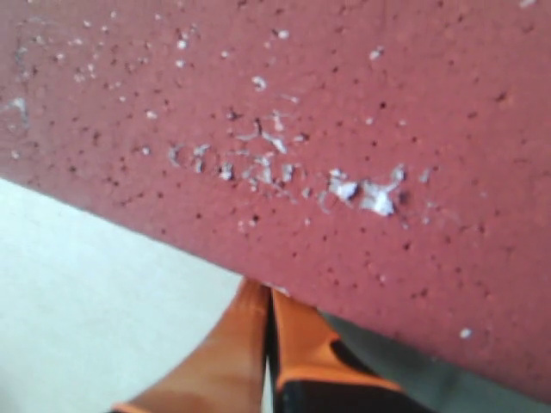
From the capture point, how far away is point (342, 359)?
0.075m

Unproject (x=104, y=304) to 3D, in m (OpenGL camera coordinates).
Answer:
(-0.063, -0.043, -0.159)

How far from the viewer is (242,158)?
3.71 inches

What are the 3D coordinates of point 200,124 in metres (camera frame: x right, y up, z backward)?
(-0.017, 0.014, -0.096)

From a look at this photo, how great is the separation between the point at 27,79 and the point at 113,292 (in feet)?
0.274

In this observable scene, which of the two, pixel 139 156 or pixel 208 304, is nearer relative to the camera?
pixel 139 156

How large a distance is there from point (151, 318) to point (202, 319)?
0.020 m

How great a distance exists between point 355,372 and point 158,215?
0.056 m

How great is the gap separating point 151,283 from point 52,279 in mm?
42

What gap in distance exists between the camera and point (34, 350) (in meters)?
0.165

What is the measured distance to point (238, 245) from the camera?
0.317ft

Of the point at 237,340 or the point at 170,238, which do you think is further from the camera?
the point at 170,238

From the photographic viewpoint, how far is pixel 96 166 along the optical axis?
0.103 metres

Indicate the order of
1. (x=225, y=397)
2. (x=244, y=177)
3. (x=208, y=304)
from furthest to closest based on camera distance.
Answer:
(x=208, y=304)
(x=244, y=177)
(x=225, y=397)

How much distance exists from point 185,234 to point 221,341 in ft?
0.094

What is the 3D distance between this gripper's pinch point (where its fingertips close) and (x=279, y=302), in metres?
0.025

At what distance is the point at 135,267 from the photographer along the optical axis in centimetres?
15.6

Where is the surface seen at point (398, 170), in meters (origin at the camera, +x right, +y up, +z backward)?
(0.025, 0.004, -0.087)

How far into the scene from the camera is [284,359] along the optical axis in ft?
0.247

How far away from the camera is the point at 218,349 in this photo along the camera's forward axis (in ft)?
0.251

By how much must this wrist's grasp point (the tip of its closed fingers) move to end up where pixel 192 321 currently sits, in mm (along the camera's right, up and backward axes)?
(-28, -15, -30)

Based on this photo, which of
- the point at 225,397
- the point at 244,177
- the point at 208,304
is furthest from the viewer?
the point at 208,304

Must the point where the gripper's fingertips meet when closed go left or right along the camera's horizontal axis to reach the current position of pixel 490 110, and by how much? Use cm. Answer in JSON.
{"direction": "right", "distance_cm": 4.2}

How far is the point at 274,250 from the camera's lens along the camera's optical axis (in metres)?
0.095

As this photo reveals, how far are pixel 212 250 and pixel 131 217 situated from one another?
0.071 feet

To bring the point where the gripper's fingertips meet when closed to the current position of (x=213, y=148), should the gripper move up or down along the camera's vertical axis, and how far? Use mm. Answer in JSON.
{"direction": "up", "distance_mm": 41}

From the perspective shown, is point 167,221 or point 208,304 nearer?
point 167,221
